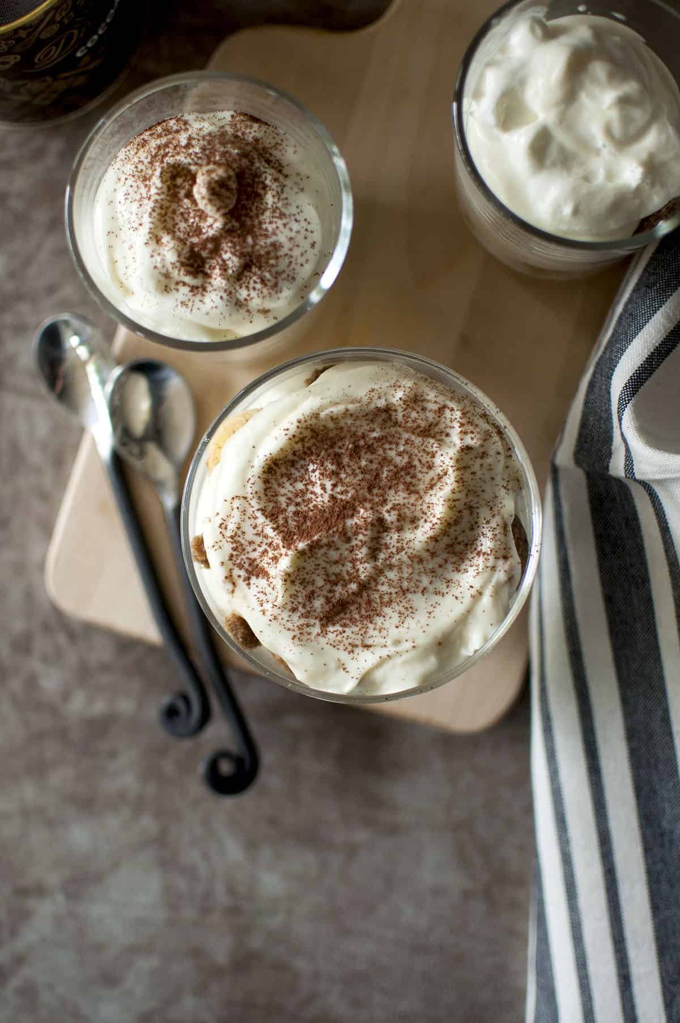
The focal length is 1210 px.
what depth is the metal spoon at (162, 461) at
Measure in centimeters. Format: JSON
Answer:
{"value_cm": 33.8}
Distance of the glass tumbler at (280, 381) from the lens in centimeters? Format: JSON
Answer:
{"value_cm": 30.7}
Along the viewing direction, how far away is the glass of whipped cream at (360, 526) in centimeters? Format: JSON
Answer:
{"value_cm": 29.6}
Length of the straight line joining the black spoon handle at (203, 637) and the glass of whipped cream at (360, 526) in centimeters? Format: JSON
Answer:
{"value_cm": 7.3}
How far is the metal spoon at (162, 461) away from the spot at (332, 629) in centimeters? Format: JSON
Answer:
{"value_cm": 7.6}
